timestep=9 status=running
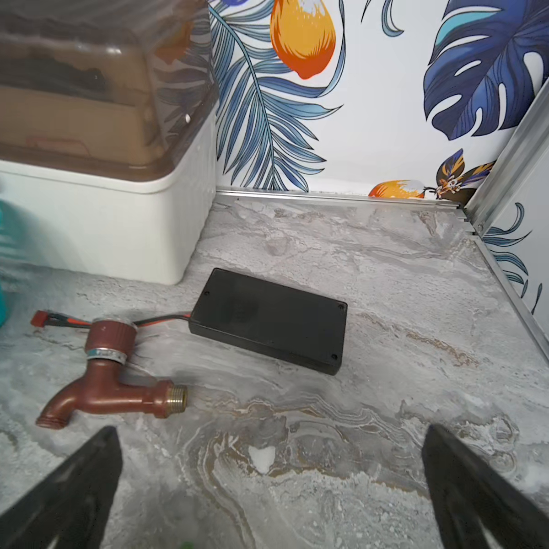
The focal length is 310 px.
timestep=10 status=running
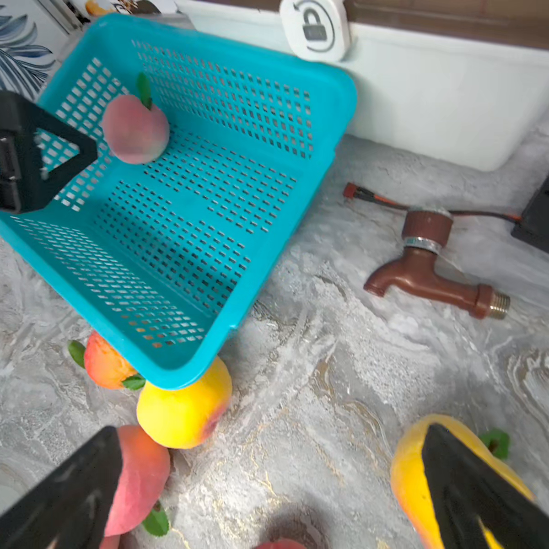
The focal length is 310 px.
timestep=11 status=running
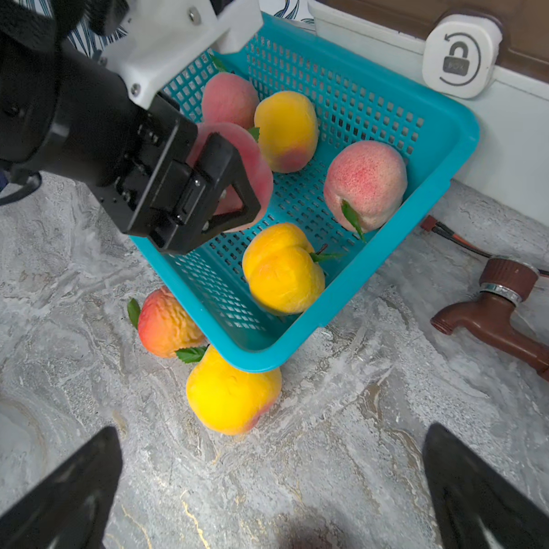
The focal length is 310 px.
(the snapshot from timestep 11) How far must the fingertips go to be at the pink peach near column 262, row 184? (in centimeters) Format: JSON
{"value_cm": 18.3}
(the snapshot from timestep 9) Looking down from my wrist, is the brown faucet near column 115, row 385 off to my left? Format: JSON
{"value": true}
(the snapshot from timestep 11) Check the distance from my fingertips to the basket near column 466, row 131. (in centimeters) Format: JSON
{"value_cm": 25.4}
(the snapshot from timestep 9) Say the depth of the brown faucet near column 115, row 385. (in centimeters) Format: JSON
{"value_cm": 24.6}
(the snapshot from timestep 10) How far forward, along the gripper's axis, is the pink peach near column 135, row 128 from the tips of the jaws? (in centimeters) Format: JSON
{"value_cm": 33.8}
